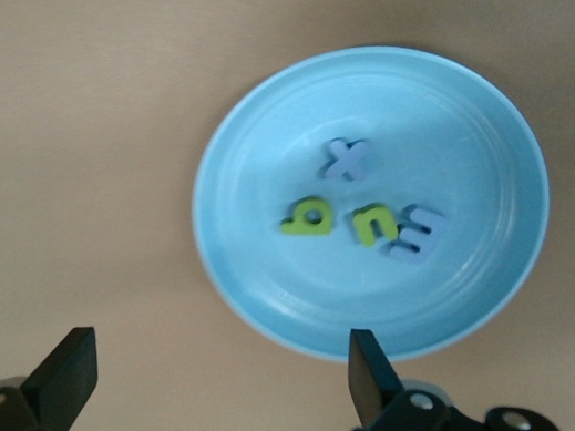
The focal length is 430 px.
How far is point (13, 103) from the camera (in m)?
0.280
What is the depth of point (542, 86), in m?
0.237
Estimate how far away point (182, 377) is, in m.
0.346
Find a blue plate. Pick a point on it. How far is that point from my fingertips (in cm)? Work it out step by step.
Where the fingertips would meet: pixel (222, 353), depth ≈ 16.4 cm
Blue plate: pixel (372, 186), depth ≈ 26.5 cm
Forward = object depth − fingertip depth = 26.5 − 16.4 = 10.1 cm
Right of the fingertips ≈ 8.6 cm
Down from the fingertips ≈ -6.5 cm
Total distance = √(forward² + right² + down²) = √(10.1² + 8.6² + (-6.5)²) = 14.8 cm
